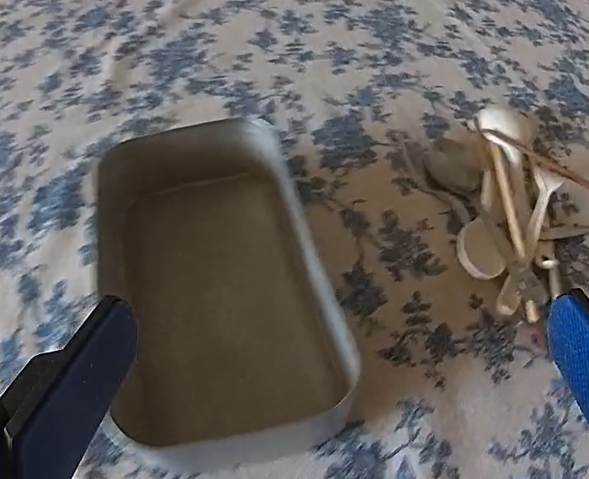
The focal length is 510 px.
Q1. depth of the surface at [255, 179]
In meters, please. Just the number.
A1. 0.370

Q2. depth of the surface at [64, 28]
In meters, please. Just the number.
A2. 0.545

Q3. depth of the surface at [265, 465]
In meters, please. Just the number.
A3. 0.252

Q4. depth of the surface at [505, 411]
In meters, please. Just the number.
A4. 0.259

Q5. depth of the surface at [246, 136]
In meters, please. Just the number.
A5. 0.345

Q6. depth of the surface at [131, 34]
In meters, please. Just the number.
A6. 0.521

